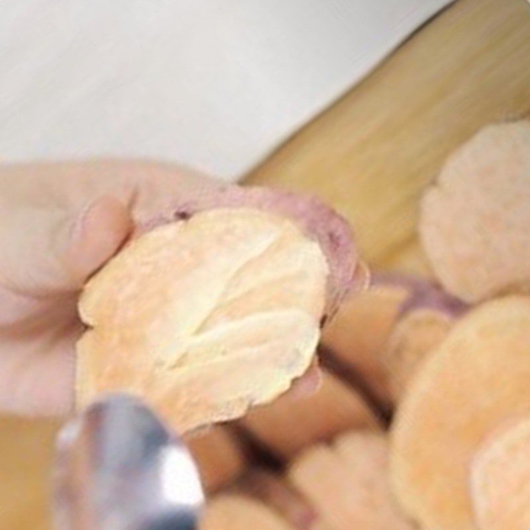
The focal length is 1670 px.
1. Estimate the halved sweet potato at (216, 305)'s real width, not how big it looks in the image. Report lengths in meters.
0.056 m
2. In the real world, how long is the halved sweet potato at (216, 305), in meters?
0.085 m
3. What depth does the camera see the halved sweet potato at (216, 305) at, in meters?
0.449 m
